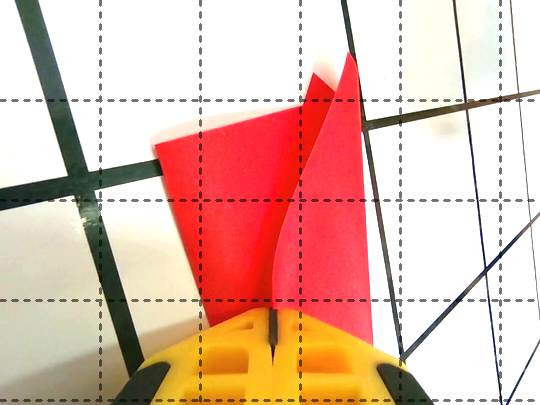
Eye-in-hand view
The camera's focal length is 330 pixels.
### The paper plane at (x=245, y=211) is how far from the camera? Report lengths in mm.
About 91 millimeters

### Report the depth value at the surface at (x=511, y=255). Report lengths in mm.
About 234 millimeters

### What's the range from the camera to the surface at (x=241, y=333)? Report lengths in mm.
About 76 millimeters

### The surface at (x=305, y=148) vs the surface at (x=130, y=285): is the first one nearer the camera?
Nope

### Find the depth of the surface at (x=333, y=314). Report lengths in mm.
About 108 millimeters

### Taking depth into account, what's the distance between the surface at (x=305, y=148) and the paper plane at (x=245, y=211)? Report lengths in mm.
About 30 millimeters

